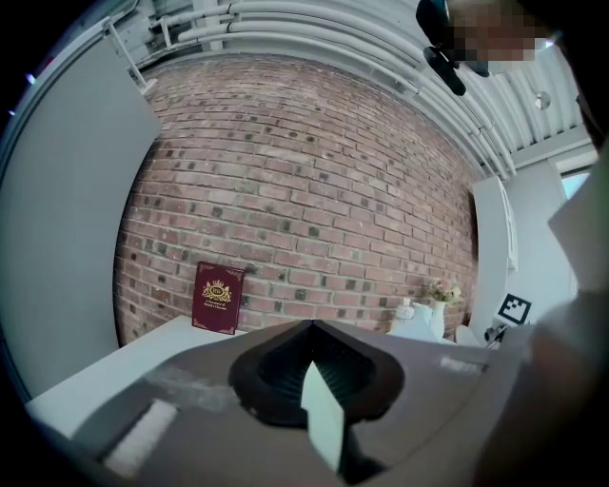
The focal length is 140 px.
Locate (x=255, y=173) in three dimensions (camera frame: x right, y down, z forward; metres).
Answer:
(-0.201, -0.277, 0.490)

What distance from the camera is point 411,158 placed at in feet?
2.189

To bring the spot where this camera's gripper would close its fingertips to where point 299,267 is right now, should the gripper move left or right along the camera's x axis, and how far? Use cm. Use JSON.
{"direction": "left", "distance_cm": 4.1}

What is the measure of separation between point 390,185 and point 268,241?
61.8cm

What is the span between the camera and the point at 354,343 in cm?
6.6

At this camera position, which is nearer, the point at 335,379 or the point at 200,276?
the point at 335,379

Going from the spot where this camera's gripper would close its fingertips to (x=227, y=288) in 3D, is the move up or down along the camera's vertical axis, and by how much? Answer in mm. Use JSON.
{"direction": "down", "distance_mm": 78}

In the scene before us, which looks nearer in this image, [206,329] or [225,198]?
[206,329]

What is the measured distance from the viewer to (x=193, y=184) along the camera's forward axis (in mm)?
439

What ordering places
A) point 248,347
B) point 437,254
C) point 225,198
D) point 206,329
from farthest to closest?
point 437,254, point 225,198, point 206,329, point 248,347

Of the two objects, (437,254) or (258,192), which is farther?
(437,254)

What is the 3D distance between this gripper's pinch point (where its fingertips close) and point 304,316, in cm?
43.3

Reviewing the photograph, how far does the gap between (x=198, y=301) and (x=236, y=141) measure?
0.627m

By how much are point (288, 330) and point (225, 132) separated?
0.754 meters

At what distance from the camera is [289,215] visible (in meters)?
0.505

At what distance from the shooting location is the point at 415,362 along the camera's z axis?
42mm

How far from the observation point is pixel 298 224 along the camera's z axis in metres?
0.510

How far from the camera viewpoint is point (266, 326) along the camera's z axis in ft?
1.512

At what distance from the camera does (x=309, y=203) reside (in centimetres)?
52.3

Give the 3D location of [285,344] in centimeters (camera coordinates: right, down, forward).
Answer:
(-1.2, 5.4, 6.9)

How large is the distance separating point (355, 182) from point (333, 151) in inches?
6.64

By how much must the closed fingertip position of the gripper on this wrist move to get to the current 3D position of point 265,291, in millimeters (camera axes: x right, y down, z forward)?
(-158, 102, 361)

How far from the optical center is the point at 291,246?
50.0 cm

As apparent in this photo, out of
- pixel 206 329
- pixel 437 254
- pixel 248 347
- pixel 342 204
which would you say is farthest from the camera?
pixel 437 254

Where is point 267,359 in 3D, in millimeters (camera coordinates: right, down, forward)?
(-19, 53, 56)

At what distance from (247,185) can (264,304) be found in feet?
1.432

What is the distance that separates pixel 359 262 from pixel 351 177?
361 millimetres
